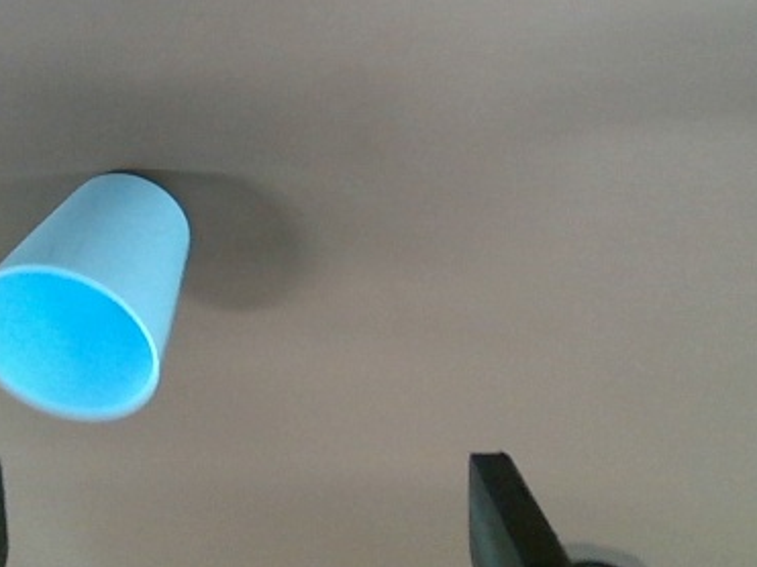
**Question:** right of the claw: the sky-blue cup? Return a boolean.
**Answer:** False

**Question:** After going 20 cm forward, am I still short of the sky-blue cup? Return a boolean.
**Answer:** False

